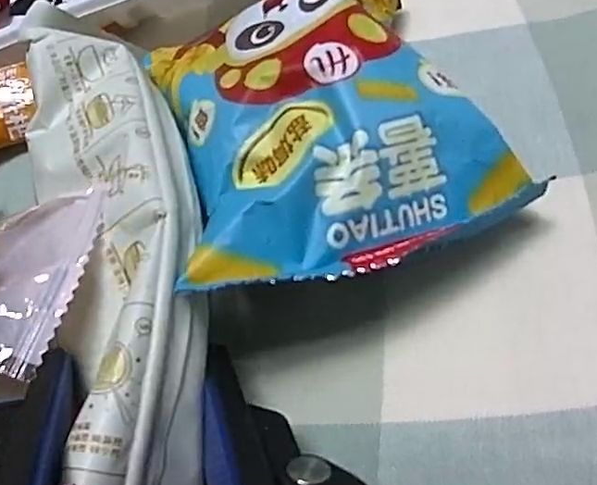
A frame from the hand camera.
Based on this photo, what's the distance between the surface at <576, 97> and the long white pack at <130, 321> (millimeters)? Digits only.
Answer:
122
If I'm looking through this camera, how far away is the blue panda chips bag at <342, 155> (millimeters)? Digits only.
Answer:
107
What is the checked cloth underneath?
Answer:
The checked cloth is under a blue snack bag with a cartoon panda on it.
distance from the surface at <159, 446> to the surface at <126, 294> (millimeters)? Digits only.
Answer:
31
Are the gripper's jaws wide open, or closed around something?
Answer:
The jaws are closed around a long pale pack.
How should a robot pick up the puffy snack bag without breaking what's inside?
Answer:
Grip it gently by its sealed edge.
